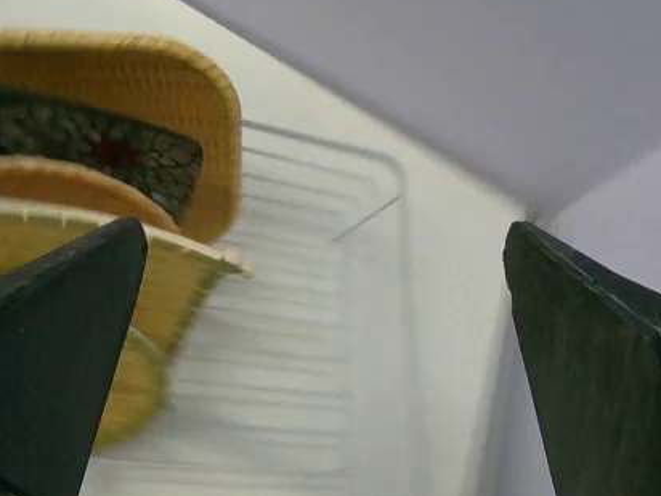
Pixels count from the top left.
In the pointing direction, the distance still to close between the jaws and the dish rack located at (318, 305) is 7.1 inches.
In the left-right direction, the dish rack located at (318, 305) is displaced from the claw by 0.8 inches to the left.
